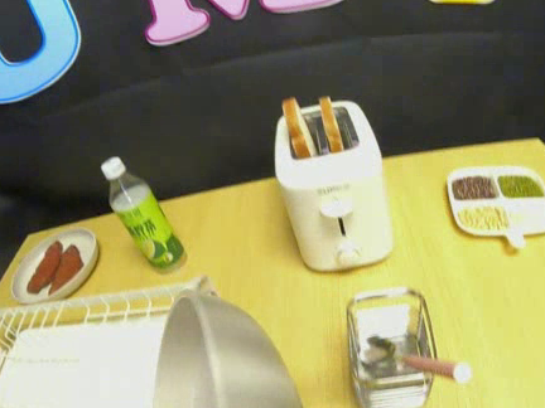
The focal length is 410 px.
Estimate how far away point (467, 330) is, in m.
0.405
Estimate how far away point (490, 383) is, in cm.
35.3
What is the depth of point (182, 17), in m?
0.549
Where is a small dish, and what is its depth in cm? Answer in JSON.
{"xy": [76, 238], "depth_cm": 71.9}
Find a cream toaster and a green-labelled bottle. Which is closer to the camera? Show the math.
Cream toaster: pixel (334, 194), depth: about 43.1 cm
Green-labelled bottle: pixel (133, 200), depth: about 51.9 cm
Compare the depths: 43.1 < 51.9
Answer: cream toaster
